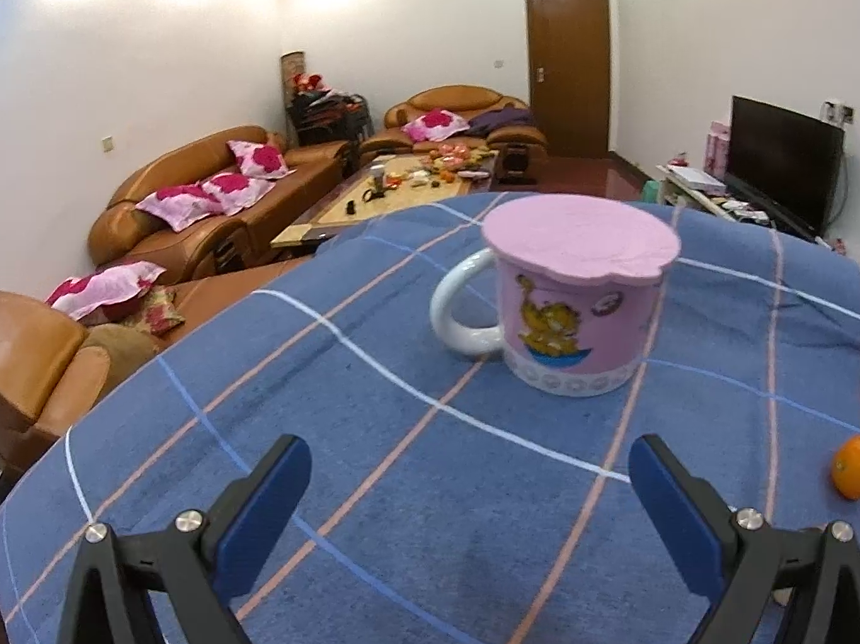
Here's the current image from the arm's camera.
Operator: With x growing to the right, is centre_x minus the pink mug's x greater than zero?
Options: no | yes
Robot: no
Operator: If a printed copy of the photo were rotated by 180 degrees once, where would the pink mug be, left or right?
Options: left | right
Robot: left
